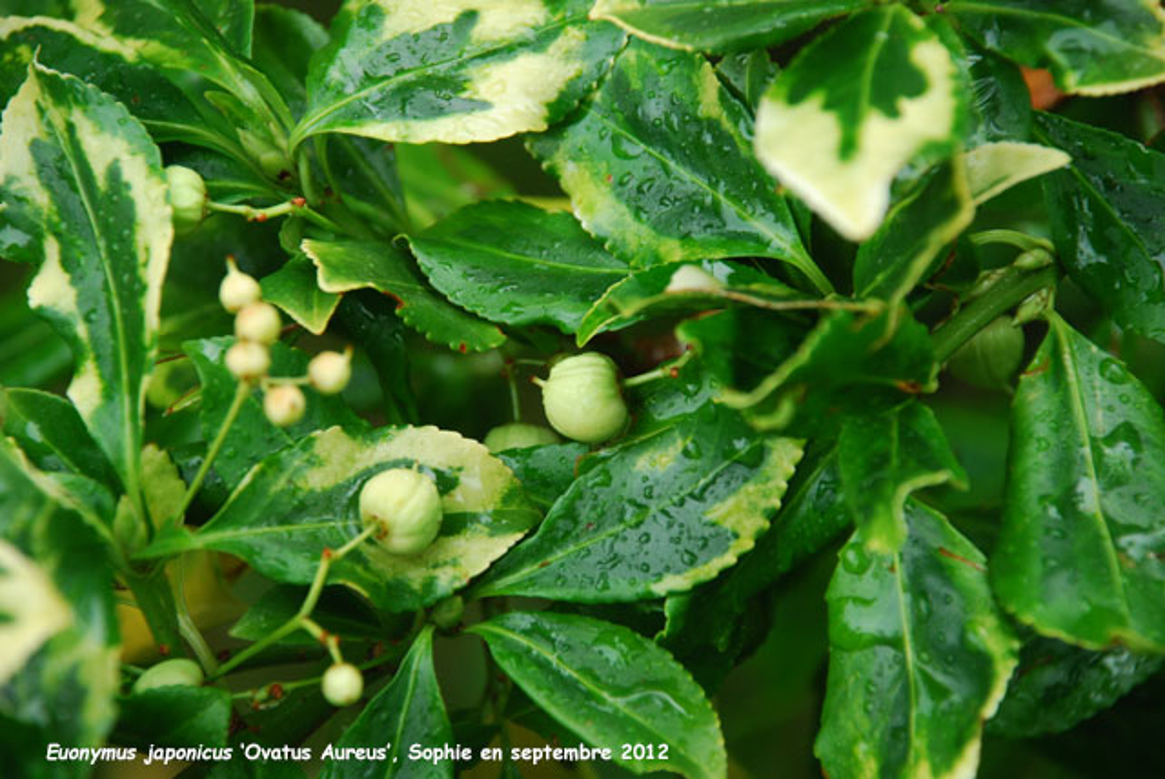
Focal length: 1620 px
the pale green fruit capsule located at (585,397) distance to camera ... 17 cm
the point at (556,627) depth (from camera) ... 17 cm
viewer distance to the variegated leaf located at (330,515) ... 17 cm
